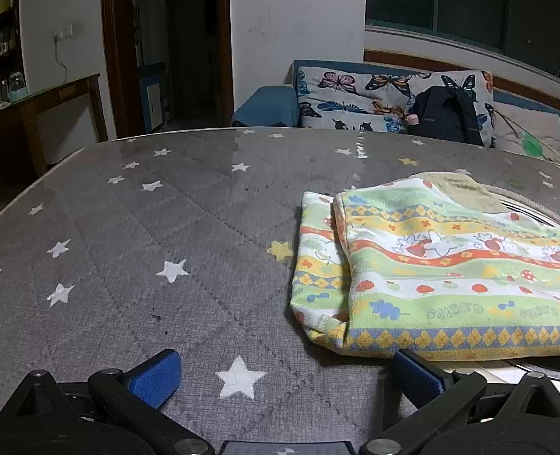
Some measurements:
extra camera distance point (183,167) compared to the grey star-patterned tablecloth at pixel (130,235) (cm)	12.8
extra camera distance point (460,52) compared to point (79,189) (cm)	147.8
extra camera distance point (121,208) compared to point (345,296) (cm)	13.5
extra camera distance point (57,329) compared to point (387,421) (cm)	5.3
